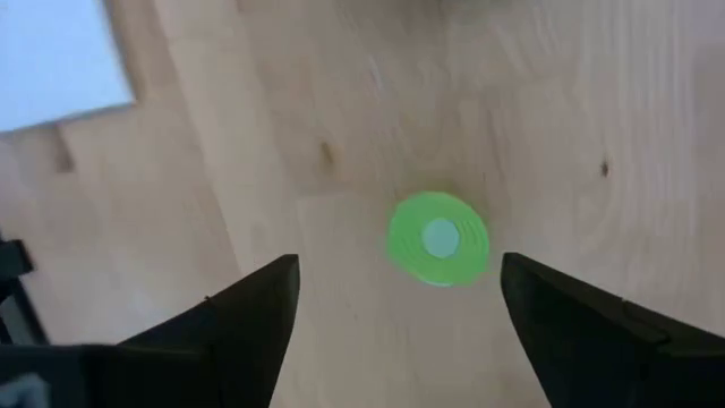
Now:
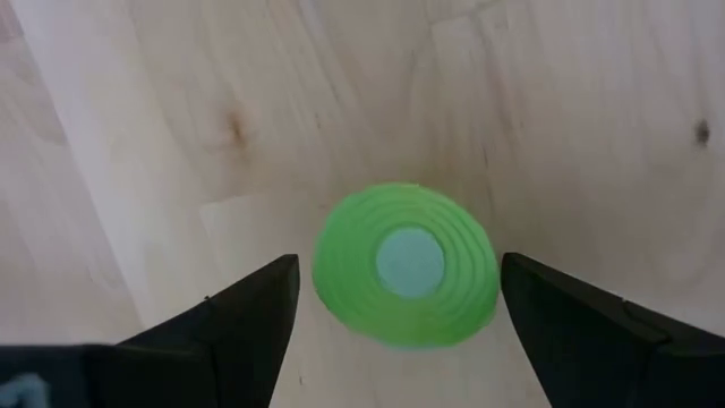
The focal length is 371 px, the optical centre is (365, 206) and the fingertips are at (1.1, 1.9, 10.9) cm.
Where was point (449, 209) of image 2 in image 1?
[463, 207]
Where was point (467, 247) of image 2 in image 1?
[472, 230]
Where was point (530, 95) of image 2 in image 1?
[512, 143]
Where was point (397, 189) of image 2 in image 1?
[434, 197]
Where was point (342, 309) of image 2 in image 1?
[402, 262]
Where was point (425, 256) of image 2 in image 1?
[449, 235]
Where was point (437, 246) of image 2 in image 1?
[456, 229]
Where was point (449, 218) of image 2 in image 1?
[463, 214]
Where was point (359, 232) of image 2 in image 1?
[414, 219]
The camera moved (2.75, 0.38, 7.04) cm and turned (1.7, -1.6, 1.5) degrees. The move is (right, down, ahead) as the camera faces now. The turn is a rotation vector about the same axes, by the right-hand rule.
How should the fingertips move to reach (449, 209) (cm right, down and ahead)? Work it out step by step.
Match in image 1: (463, 207)
Lens distortion: small
Corrected for the turn = (463, 207) rotated by (-1.7, 1.6, -1.5) degrees = (474, 215)
Parallax in x = 474 − 449 = 25 px
Pixels from centre = 474 − 365 = 109 px
Depth = (focal length × move right − pixels from centre × move ahead) / parallax = (371 × 2.75 − 109 × 7.04) / 25 = (1020.25 − 767.36) / 25 = 252.89 / 25 = 10.1 cm
Right of the camera = (x − centre x) × depth / focal length = (449 − 365) × 10.1 / 371 = 2.3 cm
Down from the camera = (y − centre y) × depth / focal length = (209 − 206) × 10.1 / 371 = 0.1 cm
Offset = (right, down, depth) − fingertips = (2.3, 0.1, 10.1) − (1.1, 1.9, 10.9) = (1.2, -1.8, -0.8) cm
Between the fingers? no
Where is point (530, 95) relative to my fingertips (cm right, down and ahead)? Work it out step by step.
Match in image 1: (512, 143)
Lens distortion: small
Corrected for the turn = (512, 143) rotated by (-1.7, 1.6, -1.5) degrees = (522, 150)
Parallax in y = 150 − 95 = 55 px
Pixels from centre = 150 − 206 = -56 px
Depth = (focal length × move down − pixels from centre × move ahead) / parallax = (371 × 0.38 − (-56) × 7.04) / 55 = (140.98 − (-394.24)) / 55 = 535.22 / 55 = 9.7 cm
Right of the camera = (x − centre x) × depth / focal length = (530 − 365) × 9.7 / 371 = 4.3 cm
Down from the camera = (y − centre y) × depth / focal length = (95 − 206) × 9.7 / 371 = -2.9 cm
Offset = (right, down, depth) − fingertips = (4.3, -2.9, 9.7) − (1.1, 1.9, 10.9) = (3.2, -4.8, -1.2) cm
Between the fingers? no
